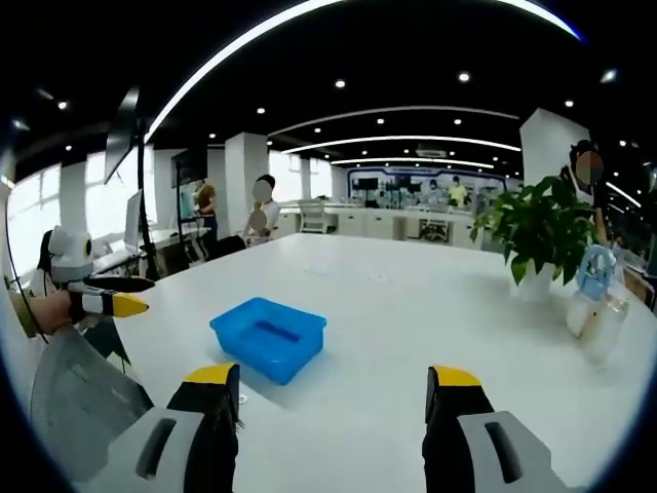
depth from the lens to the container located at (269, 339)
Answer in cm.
approximately 35.3cm
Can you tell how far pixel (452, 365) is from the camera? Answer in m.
approximately 0.273m
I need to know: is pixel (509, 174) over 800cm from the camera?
no
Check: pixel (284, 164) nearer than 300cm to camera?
no
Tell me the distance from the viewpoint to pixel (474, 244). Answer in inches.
approximately 88.5in
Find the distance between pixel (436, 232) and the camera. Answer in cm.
approximately 431.8cm
